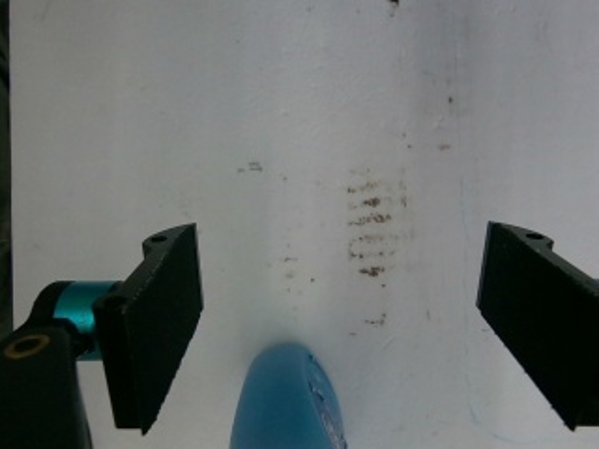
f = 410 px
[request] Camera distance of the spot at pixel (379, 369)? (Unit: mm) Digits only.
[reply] 273
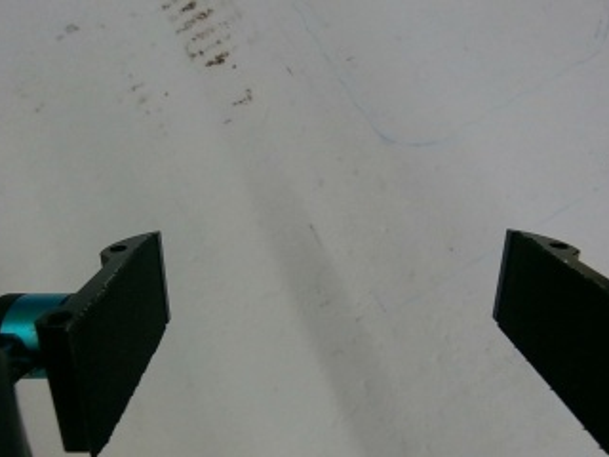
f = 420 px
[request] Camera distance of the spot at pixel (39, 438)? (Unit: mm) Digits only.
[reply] 222
